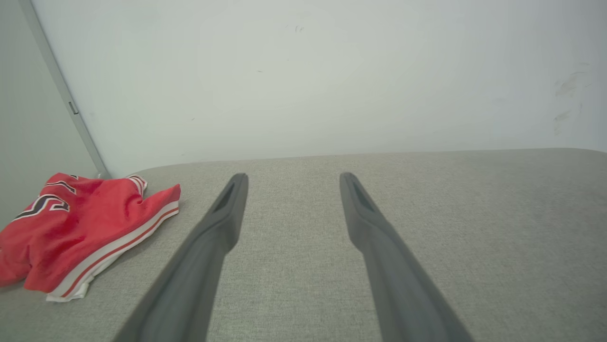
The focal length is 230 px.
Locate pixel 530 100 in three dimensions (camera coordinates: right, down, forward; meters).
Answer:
(0.634, -0.173, 0.619)

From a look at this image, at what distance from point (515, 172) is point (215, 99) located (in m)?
0.683

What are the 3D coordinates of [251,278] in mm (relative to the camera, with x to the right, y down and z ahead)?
(-53, 117, 232)

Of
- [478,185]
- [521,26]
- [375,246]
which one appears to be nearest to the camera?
[375,246]

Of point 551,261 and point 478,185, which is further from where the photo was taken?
point 478,185

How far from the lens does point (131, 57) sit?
1.916ft

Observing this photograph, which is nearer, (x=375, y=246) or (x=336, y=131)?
(x=375, y=246)

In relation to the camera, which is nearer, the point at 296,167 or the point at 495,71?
the point at 296,167

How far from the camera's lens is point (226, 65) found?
592 millimetres

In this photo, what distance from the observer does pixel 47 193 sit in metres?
0.248

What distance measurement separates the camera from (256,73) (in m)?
0.600

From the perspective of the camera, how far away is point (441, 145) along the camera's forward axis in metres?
0.681

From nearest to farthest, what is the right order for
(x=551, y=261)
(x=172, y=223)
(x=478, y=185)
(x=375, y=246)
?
(x=375, y=246) → (x=551, y=261) → (x=172, y=223) → (x=478, y=185)

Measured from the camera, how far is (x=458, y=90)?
60.9 centimetres

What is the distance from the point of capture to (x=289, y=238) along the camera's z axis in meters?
0.275

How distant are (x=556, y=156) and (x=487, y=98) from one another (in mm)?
239

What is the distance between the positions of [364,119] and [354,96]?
2.84 inches

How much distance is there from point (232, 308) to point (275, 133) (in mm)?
514

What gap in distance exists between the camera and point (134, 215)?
26.7cm

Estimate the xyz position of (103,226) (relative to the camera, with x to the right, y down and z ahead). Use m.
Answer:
(-0.229, 0.073, 0.254)

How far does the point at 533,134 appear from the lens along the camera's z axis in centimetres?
66.3

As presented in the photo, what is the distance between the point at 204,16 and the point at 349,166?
49.3cm

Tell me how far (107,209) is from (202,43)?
0.461 m
